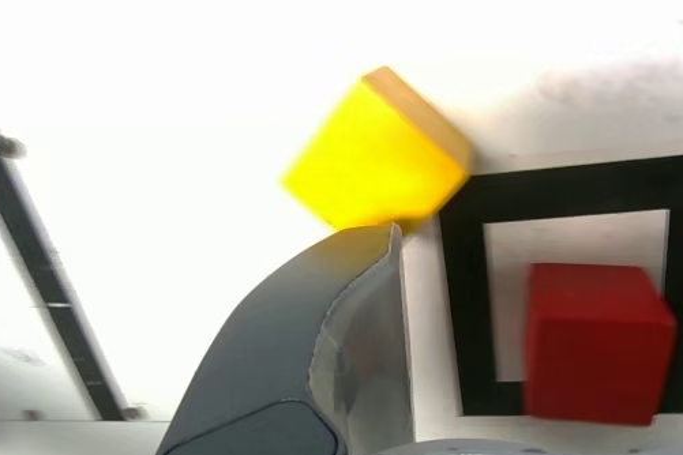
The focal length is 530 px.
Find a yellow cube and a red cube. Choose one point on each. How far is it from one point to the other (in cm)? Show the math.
Yellow cube: at (386, 160), depth ~ 14.8 cm
Red cube: at (600, 326), depth ~ 16.0 cm
Offset across the image ~ 8.0 cm
Depth offset = 16.0 - 14.8 = 1.2 cm
Total distance = sqrt(offset across the image**2 + depth offset**2) = sqrt(8.0**2 + 1.2**2) = 8.1 cm
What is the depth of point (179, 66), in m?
0.186
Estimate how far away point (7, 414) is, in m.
0.283
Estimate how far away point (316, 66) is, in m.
0.178
